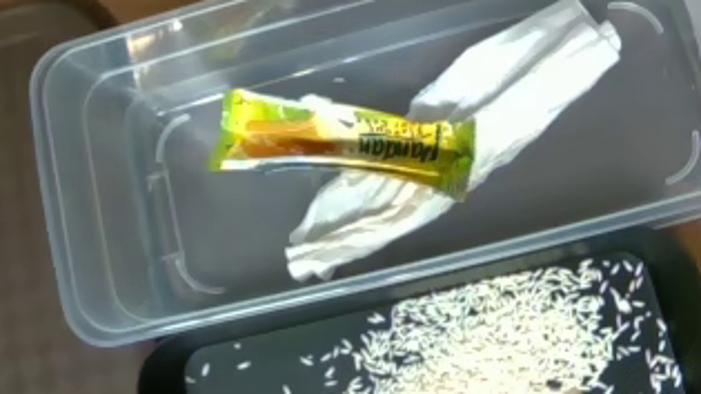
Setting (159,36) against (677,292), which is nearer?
(159,36)

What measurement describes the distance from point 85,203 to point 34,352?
0.435 ft

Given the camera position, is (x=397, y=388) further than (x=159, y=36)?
Yes

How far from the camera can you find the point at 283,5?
318 millimetres

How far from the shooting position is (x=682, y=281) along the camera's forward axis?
361mm

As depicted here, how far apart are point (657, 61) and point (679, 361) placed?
0.151 meters

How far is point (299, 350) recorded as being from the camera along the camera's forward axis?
38.2cm

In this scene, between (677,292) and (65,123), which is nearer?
(65,123)

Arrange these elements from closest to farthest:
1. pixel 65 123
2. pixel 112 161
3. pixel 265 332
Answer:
1. pixel 65 123
2. pixel 112 161
3. pixel 265 332

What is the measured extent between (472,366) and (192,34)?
0.212 meters

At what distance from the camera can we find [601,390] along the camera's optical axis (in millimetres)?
361

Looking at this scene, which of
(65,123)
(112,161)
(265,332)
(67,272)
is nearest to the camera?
(67,272)

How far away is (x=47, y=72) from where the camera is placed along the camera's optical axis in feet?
1.006

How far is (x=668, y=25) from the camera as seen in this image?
37.0cm

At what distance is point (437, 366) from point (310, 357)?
6.6 centimetres

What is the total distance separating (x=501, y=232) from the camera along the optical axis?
0.374m

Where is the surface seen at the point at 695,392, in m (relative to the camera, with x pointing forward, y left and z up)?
(0.357, -0.167, -0.095)

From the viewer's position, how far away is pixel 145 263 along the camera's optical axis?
37.0cm

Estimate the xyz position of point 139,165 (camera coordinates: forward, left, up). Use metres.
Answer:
(0.391, 0.115, 0.017)

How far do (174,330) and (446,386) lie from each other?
5.76 inches

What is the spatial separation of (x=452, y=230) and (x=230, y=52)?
0.144 meters

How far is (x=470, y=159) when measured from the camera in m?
0.352

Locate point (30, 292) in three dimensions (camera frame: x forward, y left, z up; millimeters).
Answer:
(404, 181, -54)
